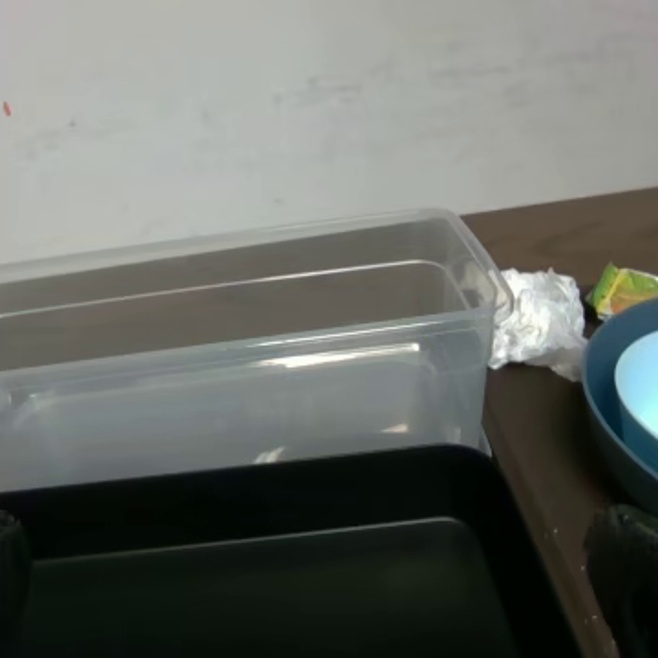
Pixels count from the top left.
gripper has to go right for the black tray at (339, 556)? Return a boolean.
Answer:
True
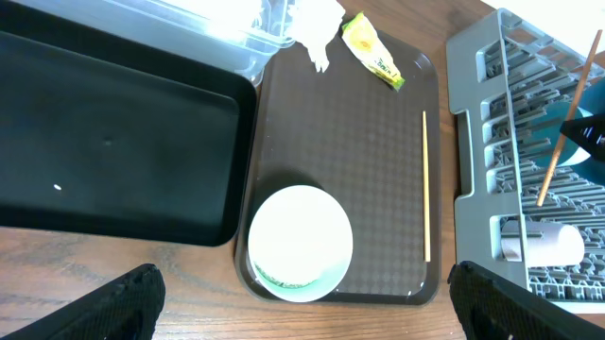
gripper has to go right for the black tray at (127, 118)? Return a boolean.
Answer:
False
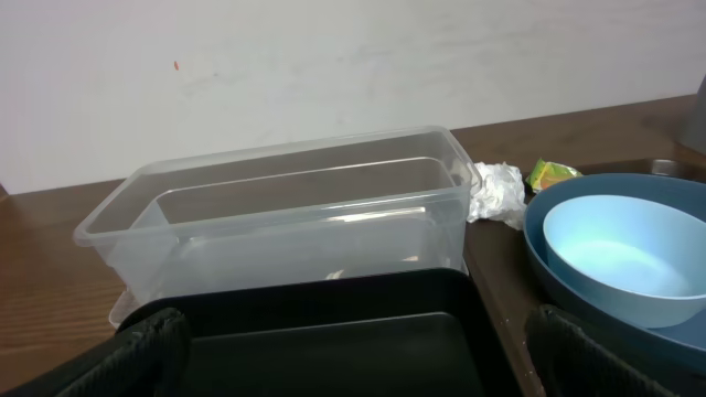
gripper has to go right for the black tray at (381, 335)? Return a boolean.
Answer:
True
